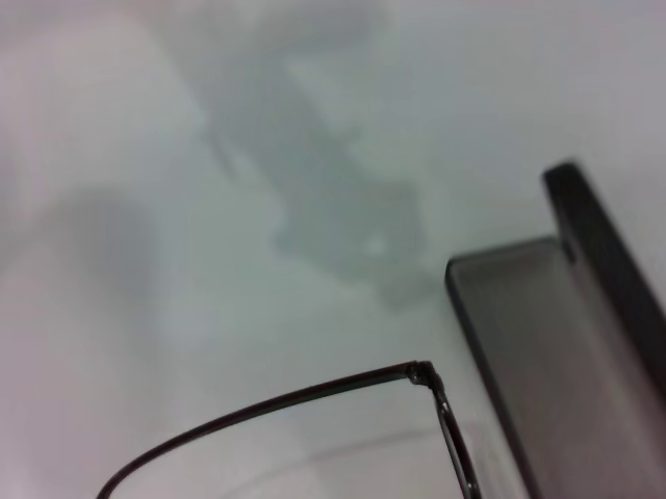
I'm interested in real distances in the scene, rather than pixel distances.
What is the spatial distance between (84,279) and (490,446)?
8.38 inches

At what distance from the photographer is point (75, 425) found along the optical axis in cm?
28.6

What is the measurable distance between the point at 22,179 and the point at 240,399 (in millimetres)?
178

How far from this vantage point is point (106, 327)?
310 mm

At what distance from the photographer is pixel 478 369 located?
0.973ft

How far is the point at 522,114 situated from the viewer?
36.6cm

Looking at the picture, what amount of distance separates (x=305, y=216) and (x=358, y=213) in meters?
0.029

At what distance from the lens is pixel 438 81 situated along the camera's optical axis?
1.243ft

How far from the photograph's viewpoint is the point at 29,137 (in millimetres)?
363

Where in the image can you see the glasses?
[311, 393]

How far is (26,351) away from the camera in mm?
303

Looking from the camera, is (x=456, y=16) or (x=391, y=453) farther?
(x=456, y=16)

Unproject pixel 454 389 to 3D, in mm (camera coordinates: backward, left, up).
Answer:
(-293, -53, -64)

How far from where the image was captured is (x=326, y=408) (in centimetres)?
29.0

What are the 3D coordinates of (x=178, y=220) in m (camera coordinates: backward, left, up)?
(-0.340, 0.087, 0.016)

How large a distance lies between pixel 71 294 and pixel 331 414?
0.144m
